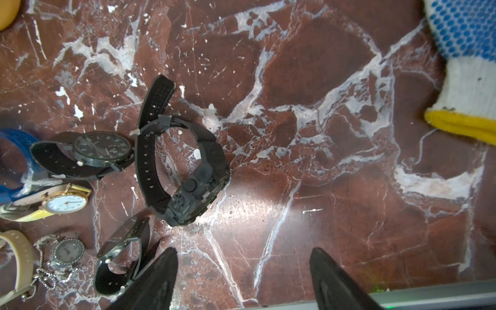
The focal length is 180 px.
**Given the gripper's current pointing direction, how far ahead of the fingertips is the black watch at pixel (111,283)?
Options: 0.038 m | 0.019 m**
0.038 m

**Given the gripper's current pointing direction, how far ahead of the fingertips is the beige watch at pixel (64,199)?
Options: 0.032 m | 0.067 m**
0.067 m

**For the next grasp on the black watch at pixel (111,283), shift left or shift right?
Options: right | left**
left

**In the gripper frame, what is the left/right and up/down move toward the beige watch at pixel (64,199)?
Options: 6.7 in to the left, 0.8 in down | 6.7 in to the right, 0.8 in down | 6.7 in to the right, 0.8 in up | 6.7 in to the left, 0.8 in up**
6.7 in to the left, 0.8 in down

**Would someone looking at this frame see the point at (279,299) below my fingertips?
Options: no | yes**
yes

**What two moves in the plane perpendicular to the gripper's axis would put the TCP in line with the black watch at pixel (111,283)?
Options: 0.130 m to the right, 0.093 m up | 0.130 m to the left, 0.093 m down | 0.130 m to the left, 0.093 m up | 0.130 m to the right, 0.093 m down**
0.130 m to the left, 0.093 m down

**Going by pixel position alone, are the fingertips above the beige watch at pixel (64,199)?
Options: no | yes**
no

